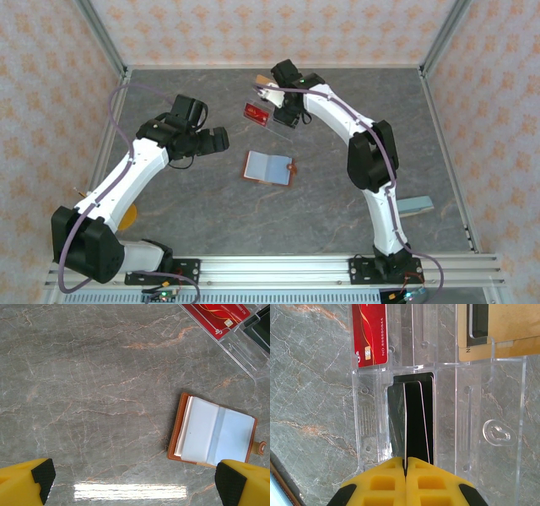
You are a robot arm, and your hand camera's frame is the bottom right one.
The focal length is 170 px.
Question: The black card seen at (417, 417): lateral and vertical shift needed to align the TCP? Round it.
Answer: 1 centimeter to the right; 2 centimeters up

Question: How far ahead of the fingertips is the black card seen at (417, 417), measured along the gripper's pointing direction? Round it.
Answer: ~2 centimeters

